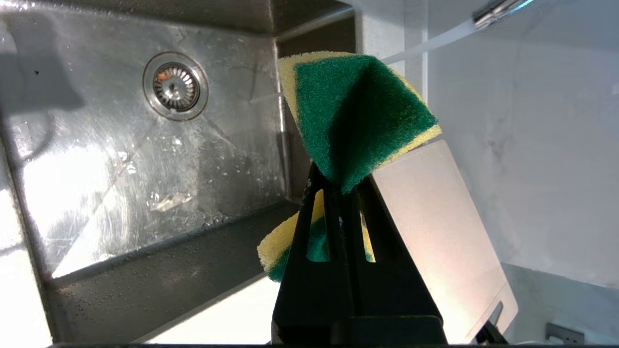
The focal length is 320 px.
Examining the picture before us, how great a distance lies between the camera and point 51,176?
16.51 inches

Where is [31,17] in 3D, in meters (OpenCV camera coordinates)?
(-0.353, -0.206, 0.394)

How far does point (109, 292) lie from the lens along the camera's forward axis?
40.2 centimetres

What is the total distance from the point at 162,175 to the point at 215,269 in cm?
18.9

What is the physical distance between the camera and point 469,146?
57.5cm

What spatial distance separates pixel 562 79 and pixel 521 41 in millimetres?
85

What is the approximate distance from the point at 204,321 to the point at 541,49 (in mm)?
611

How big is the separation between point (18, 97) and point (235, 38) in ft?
1.12

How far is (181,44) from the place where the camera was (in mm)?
528

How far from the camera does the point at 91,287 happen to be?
0.41 metres

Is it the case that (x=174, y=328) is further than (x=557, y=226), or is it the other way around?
(x=557, y=226)

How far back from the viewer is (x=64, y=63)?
423 mm

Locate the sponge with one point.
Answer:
[356,111]

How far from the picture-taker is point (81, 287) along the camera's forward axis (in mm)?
415

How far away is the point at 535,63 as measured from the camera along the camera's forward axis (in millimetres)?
488

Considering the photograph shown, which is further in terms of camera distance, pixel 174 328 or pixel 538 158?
pixel 538 158

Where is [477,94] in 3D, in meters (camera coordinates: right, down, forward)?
(0.291, -0.150, 0.549)
